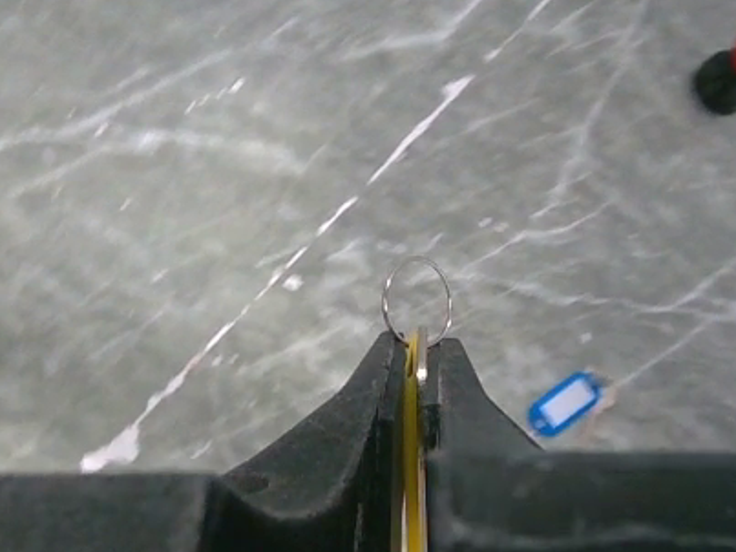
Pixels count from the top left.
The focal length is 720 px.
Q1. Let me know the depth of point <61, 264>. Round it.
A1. 16 inches

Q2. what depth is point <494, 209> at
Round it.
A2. 17 inches

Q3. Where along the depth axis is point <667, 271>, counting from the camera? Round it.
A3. 17 inches

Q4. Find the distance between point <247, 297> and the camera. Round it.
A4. 17 inches

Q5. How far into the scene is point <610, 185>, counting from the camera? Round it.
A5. 18 inches

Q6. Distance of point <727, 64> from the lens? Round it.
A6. 17 inches

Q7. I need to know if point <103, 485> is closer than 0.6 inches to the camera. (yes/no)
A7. no

